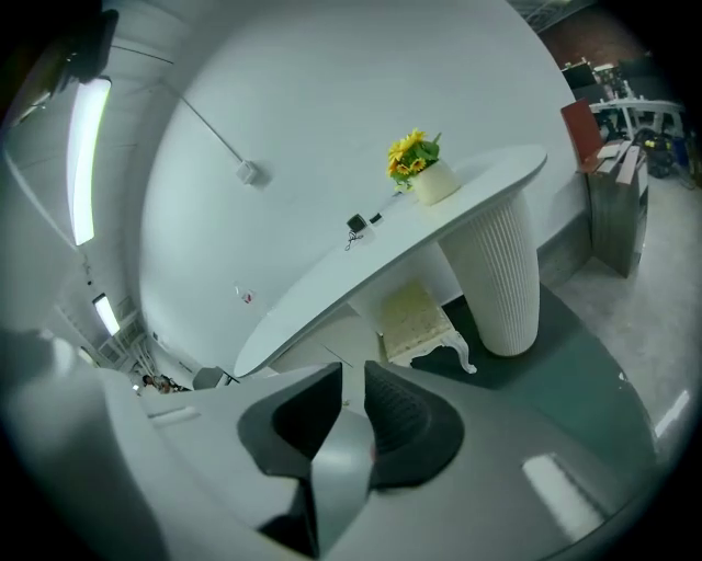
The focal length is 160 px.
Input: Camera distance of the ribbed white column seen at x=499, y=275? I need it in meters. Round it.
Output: 0.35 metres
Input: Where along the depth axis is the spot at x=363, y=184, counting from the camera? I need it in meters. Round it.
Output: 0.65 metres
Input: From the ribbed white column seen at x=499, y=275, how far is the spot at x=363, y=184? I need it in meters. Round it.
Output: 0.61 metres
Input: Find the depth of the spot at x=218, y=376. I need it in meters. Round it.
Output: 1.44 metres
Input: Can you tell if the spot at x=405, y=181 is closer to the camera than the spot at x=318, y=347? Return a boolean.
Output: true
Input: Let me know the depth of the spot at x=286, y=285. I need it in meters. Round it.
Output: 0.96 metres
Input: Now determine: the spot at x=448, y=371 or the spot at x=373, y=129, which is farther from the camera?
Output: the spot at x=448, y=371
